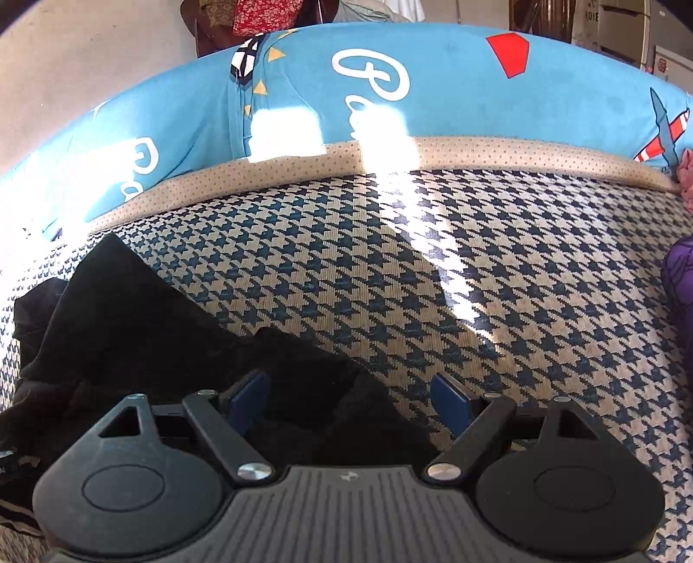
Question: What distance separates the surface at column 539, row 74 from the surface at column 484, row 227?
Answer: That's roughly 0.228 m.

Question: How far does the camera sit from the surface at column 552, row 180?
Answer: 0.300 m from the camera.

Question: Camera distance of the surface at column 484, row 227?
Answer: 0.261 m or so.

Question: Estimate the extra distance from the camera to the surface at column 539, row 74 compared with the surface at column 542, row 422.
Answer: By about 0.182 m.

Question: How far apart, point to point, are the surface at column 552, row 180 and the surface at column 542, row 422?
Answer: Estimated: 0.336 m.

